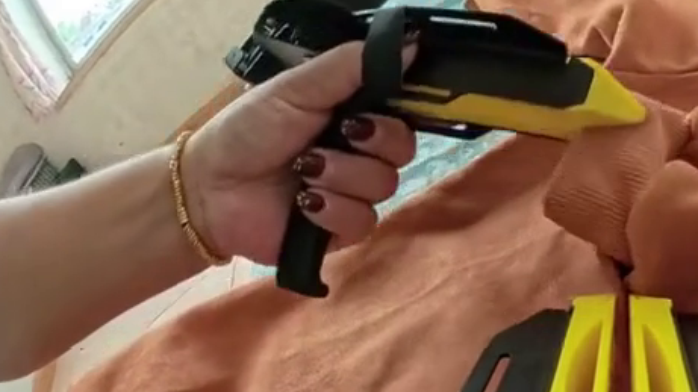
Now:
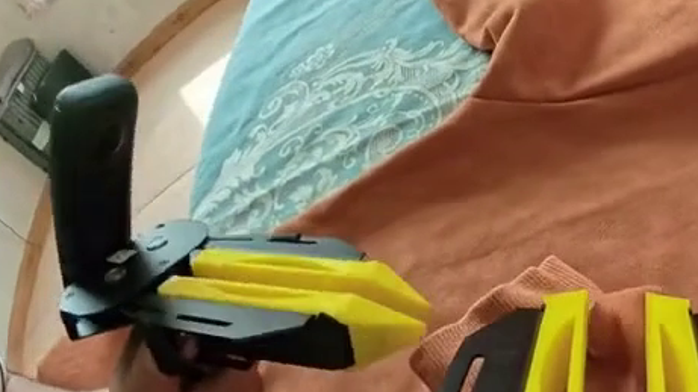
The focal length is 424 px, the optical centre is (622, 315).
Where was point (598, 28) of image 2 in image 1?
[688, 25]
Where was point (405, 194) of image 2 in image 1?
[545, 160]
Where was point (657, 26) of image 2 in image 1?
out of view
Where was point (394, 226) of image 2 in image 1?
[538, 190]
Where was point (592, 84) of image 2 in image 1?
out of view
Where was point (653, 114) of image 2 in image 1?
out of view
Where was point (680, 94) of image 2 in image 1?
out of view
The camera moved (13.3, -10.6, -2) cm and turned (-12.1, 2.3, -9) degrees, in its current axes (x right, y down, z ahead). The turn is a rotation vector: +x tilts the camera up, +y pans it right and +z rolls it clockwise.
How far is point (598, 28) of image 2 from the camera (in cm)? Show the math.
Same point in image 1: (688, 25)
Lens distortion: too large to triangulate
Depth ≈ 34.7 cm
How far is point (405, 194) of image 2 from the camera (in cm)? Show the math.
Same point in image 1: (545, 160)
Lens distortion: too large to triangulate
Depth ≈ 32.4 cm
